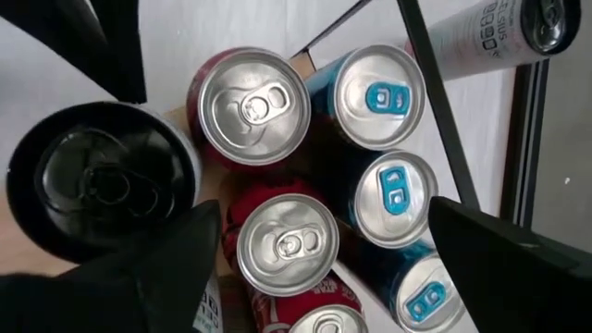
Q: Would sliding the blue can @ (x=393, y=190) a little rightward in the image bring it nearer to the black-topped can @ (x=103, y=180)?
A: no
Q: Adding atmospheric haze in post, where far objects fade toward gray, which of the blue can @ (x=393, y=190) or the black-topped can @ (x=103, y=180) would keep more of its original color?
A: the black-topped can
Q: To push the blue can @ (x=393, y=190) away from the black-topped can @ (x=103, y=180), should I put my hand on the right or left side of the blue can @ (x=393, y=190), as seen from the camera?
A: left
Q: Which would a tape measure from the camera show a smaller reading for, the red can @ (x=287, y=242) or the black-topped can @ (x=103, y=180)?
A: the black-topped can
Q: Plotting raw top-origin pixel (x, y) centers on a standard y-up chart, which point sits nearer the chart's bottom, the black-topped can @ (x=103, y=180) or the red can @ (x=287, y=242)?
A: the black-topped can
